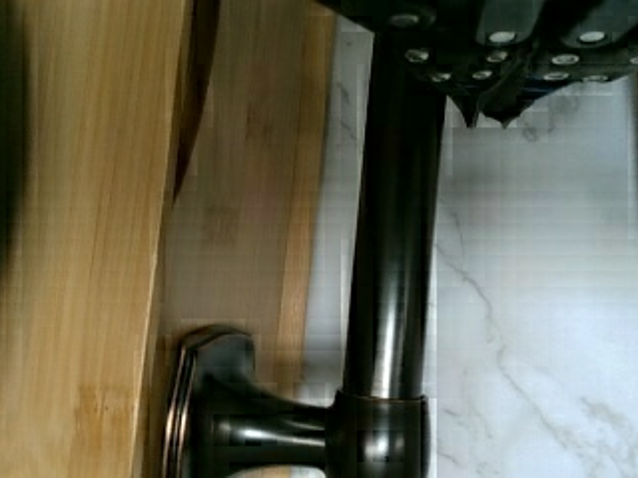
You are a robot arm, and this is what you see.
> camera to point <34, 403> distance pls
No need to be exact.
Roughly 12 cm.
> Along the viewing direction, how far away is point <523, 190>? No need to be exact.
Point <523, 190> sits about 22 cm away.
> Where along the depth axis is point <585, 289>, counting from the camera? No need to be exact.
Its depth is about 21 cm.
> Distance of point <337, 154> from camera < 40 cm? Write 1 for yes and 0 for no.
1
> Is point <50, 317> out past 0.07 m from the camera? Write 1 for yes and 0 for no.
1
